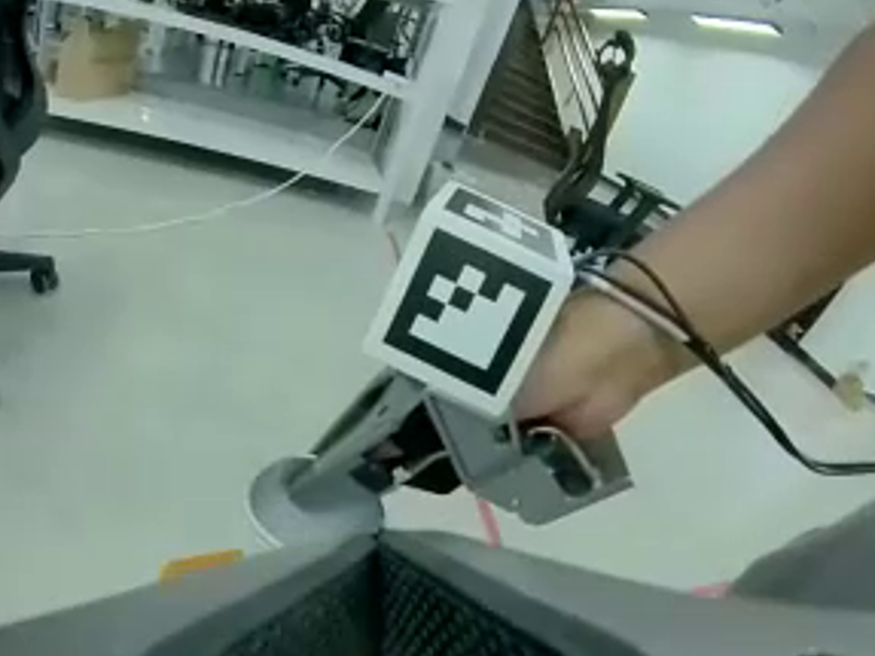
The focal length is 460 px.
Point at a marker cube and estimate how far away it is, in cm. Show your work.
Location: (477, 297)
Edges: (396, 263), (544, 335)
Size in the image = √((544 − 396)² + (335 − 263)²) = 165 px
Actual size ≈ 7.0 cm
Depth = focal length × actual size / size in the image = 460 × 7.0 / 165 = 19.5 cm
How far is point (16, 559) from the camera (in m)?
0.505
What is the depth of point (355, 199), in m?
2.335
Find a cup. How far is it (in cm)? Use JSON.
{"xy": [309, 498], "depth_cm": 24.5}
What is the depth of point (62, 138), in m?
1.840
